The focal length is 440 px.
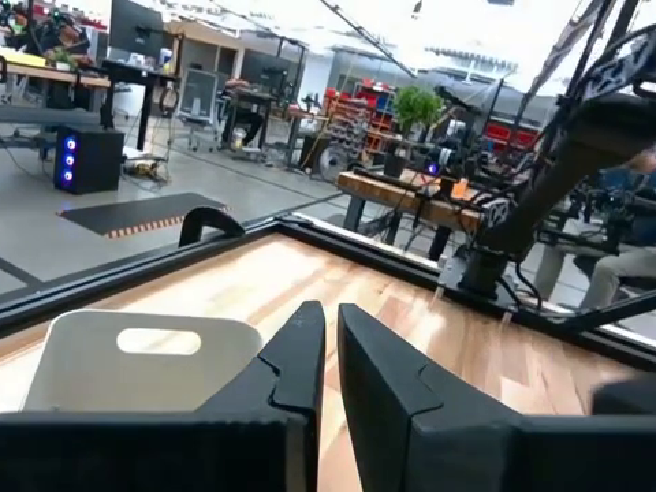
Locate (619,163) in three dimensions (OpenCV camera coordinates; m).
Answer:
(0.303, -0.086, 0.484)

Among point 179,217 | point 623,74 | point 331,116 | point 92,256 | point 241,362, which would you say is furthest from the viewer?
point 331,116

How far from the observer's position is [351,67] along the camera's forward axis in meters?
4.89

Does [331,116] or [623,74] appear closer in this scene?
[623,74]

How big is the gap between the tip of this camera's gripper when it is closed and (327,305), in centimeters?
48.9

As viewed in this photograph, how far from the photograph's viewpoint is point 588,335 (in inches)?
27.06

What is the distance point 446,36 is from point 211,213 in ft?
14.92

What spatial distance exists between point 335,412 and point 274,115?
5183 mm

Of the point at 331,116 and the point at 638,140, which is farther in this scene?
the point at 331,116

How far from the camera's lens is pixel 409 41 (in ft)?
15.23

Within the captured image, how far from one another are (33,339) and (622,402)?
17.16 inches

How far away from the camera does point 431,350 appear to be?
55.1 centimetres

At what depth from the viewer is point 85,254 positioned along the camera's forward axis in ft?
8.00

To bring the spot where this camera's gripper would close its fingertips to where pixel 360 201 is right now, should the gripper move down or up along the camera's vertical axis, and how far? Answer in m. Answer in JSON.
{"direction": "up", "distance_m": 0.206}

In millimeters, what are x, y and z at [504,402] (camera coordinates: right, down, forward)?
(189, 168, 488)

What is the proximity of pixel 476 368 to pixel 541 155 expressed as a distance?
0.866 feet

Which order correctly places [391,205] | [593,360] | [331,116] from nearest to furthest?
[593,360], [391,205], [331,116]

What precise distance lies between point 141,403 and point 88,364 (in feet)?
0.17

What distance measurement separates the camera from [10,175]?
3325mm

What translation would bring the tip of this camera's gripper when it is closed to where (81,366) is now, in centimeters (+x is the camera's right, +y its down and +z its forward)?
(-17.1, 6.3, 17.9)

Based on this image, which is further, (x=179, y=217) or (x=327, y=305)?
(x=179, y=217)

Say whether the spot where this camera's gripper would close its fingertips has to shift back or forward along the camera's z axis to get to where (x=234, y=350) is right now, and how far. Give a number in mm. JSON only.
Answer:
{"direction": "forward", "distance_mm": 205}

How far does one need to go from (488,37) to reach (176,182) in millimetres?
3310

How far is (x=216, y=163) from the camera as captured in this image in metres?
5.10

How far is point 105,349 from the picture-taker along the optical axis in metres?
0.29

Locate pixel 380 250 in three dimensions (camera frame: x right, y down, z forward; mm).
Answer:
(94, 9, 824)

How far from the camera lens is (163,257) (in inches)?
22.31
